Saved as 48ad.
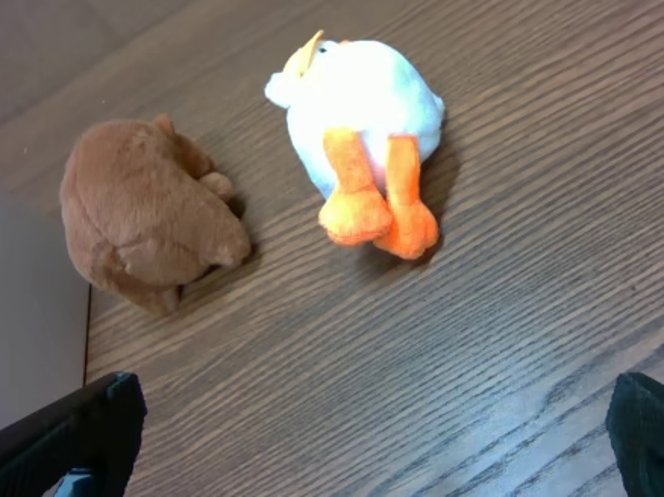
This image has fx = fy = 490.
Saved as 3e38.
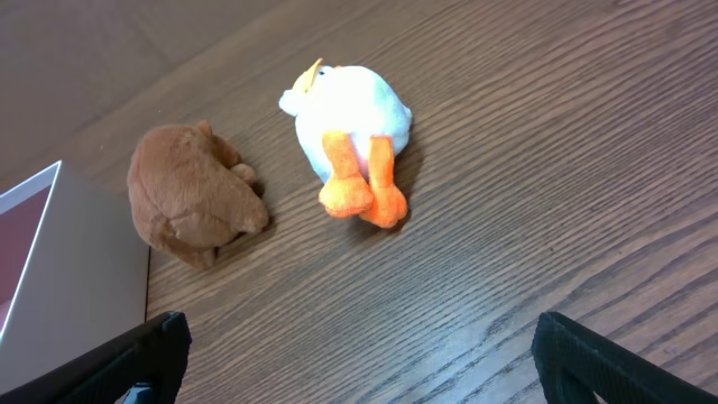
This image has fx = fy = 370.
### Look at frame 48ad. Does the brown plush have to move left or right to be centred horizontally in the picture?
Right.

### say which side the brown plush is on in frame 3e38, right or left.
Left.

